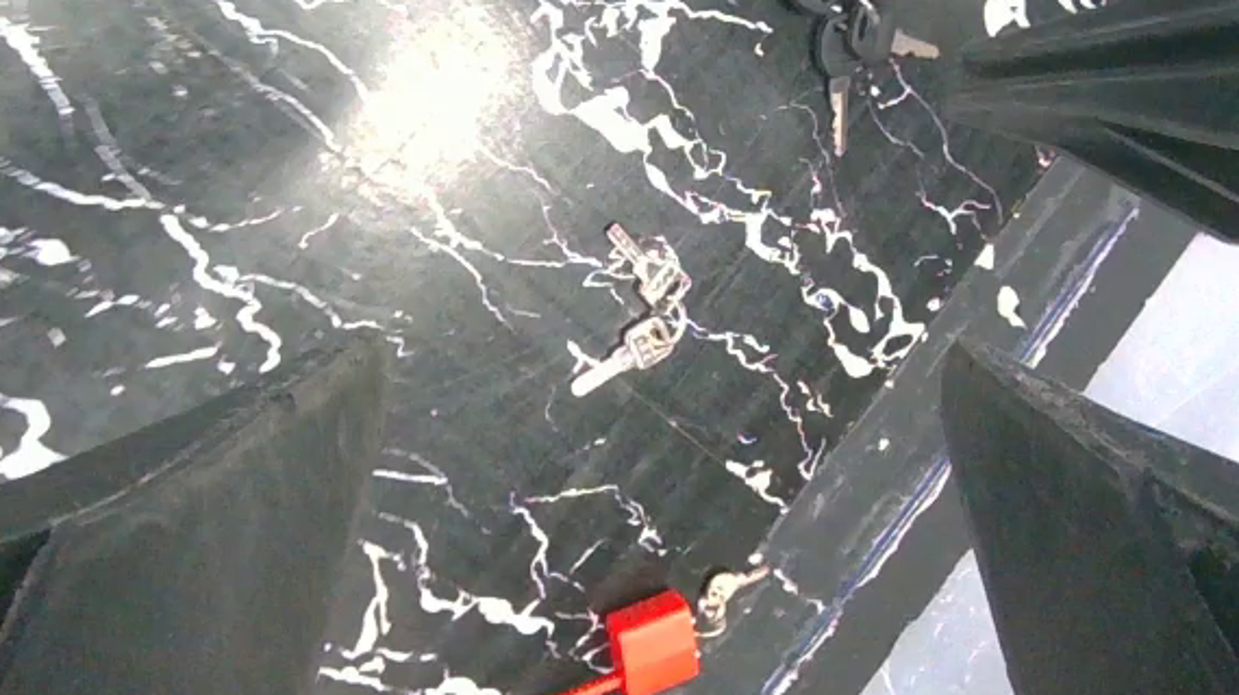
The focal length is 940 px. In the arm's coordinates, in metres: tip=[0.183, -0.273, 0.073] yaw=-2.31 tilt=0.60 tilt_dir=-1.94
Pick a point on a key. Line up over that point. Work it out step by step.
Key: pixel (648, 342)
Spot straight below the gripper: (507, 180)
Gap right in the image: about 0.031 m
Gap up in the image: about -0.061 m
Image right, in the arm's axes = (cos(yaw), sin(yaw)) = (cos(-2.31), sin(-2.31)) = (-0.674, -0.739)
Image up, in the arm's axes = (-sin(yaw), cos(yaw)) = (0.739, -0.674)
Move = gap right * image right + gap up * image up = 0.031 * (-0.674, -0.739) + (-0.061) * (0.739, -0.674) = (-0.066, 0.018) m
New position = tip + move = (0.183, -0.273) + (-0.066, 0.018) = (0.117, -0.255) m
Length of the move = sqrt((-0.066)^2 + 0.018^2) = 0.068 m
Already lined up (within 0.02 m)? 0.068 >= 0.02, so no
